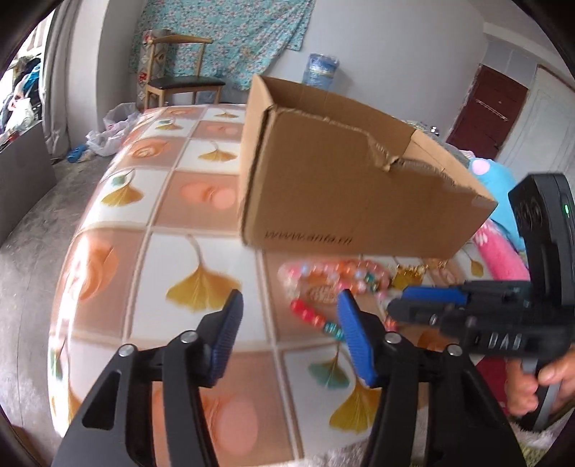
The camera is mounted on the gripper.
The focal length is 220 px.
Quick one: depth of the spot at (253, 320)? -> 14.1 centimetres, roughly.
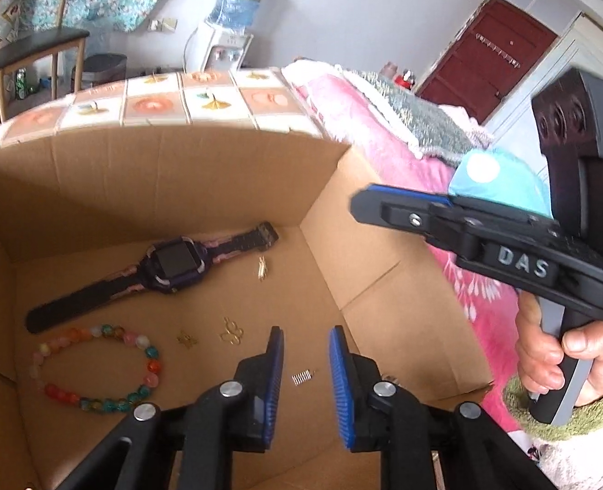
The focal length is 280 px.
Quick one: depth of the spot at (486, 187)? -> 42.3 centimetres, roughly.
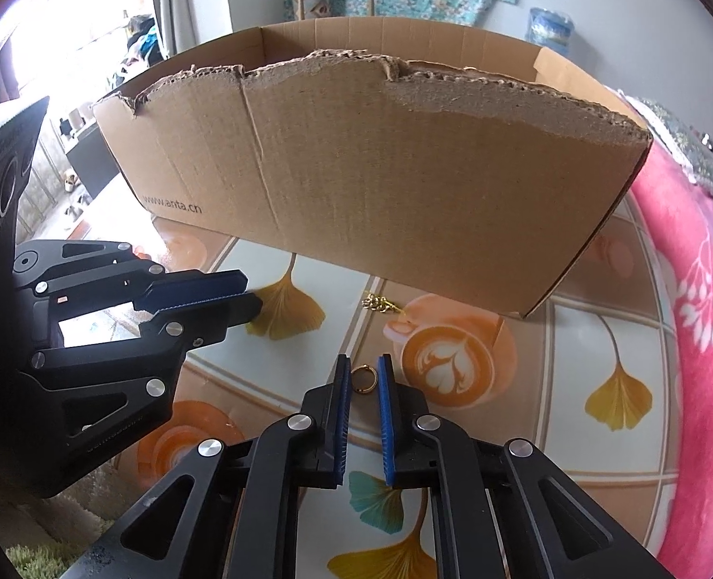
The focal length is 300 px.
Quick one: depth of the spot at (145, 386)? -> 7.6 centimetres, roughly.
